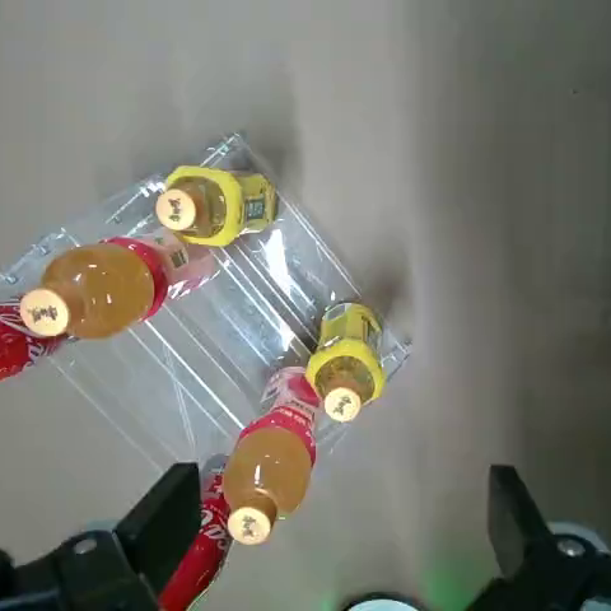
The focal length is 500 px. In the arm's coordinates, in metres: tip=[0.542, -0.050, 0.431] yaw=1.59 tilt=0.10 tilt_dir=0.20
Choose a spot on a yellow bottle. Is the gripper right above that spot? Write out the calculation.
Yellow bottle: pixel (343, 371)
Going straight down, the gripper lands at: (365, 273)
Gap right in the picture ~ -0.017 m
Gap up in the picture ~ -0.054 m
Picture right, in the arm's axes = (cos(yaw), sin(yaw)) = (cos(1.59), sin(1.59)) = (-0.019, 1.000)
Picture up, in the arm's axes = (-sin(yaw), cos(yaw)) = (-1.000, -0.019)
Move = gap right * picture right + gap up * picture up = -0.017 * (-0.019, 1.000) + (-0.054) * (-1.000, -0.019) = (0.054, -0.016) m
Target = tip + move = (0.542, -0.050) + (0.054, -0.016) = (0.596, -0.066) m
Length of the move = sqrt(0.054**2 + (-0.016)**2) = 0.056 m
Lined up (within 0.02 m)? 0.056 >= 0.02, so no
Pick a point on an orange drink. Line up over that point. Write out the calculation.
Orange drink: pixel (271, 466)
Going straight down, the gripper lands at: (365, 273)
Gap right in the picture ~ -0.067 m
Gap up in the picture ~ -0.105 m
Picture right, in the arm's axes = (cos(yaw), sin(yaw)) = (cos(1.59), sin(1.59)) = (-0.019, 1.000)
Picture up, in the arm's axes = (-sin(yaw), cos(yaw)) = (-1.000, -0.019)
Move = gap right * picture right + gap up * picture up = -0.067 * (-0.019, 1.000) + (-0.105) * (-1.000, -0.019) = (0.106, -0.065) m
Target = tip + move = (0.542, -0.050) + (0.106, -0.065) = (0.648, -0.115) m
Length of the move = sqrt(0.106**2 + (-0.065)**2) = 0.124 m
Lined up already (within 0.02 m)? 0.124 >= 0.02, so no
